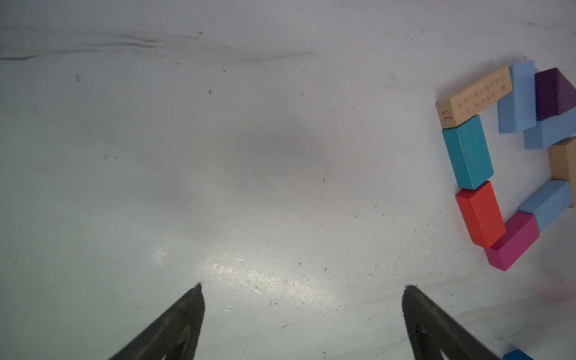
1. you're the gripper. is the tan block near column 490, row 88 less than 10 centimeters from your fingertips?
no
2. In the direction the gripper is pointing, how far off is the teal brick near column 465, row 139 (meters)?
0.115 meters
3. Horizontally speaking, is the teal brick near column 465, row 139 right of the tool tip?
yes
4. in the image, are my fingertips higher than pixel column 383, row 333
yes
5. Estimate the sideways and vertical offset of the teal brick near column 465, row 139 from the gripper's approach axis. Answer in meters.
right by 0.154 meters / up by 0.036 meters
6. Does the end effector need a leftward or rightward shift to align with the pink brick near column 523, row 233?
right
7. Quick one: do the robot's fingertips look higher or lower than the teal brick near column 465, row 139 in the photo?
lower
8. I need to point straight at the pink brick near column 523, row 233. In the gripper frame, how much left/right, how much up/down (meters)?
right by 0.245 meters / down by 0.057 meters
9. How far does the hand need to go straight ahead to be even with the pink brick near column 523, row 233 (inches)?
4.1 inches
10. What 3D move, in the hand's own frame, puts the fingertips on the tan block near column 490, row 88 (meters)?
right by 0.179 meters / up by 0.075 meters / forward by 0.136 meters
